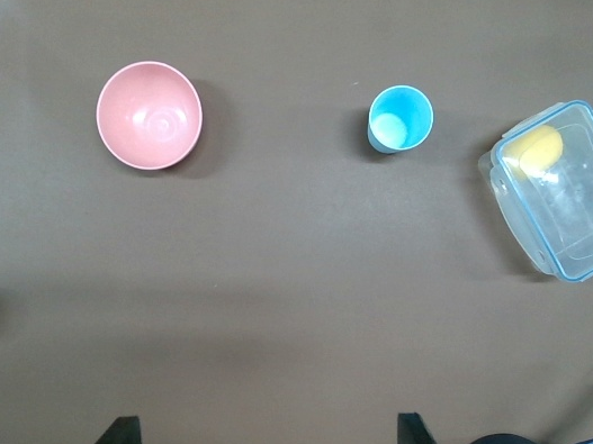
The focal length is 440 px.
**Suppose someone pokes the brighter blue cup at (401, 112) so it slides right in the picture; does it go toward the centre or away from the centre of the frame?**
Away from the centre.

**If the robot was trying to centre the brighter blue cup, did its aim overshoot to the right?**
No.

